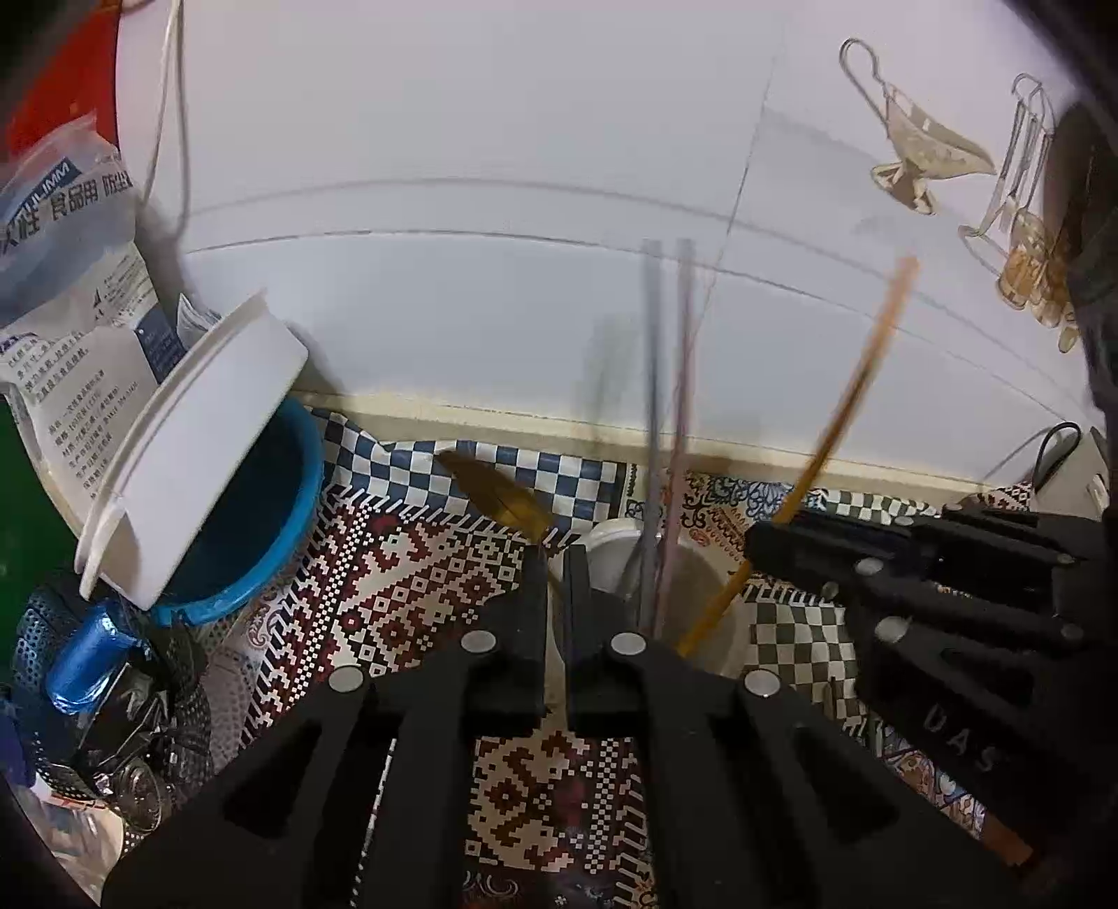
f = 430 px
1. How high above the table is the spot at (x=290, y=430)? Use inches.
about 2.1 inches
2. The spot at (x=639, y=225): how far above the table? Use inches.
about 7.3 inches
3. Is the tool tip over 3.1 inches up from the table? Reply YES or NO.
YES
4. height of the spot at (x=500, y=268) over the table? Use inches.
about 5.8 inches
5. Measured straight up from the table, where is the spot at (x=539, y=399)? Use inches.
about 2.2 inches
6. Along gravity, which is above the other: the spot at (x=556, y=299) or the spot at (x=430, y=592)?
the spot at (x=556, y=299)
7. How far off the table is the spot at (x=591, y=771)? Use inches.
about 0.0 inches
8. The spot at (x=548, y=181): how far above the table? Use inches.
about 7.9 inches
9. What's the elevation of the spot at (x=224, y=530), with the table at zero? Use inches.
about 1.9 inches
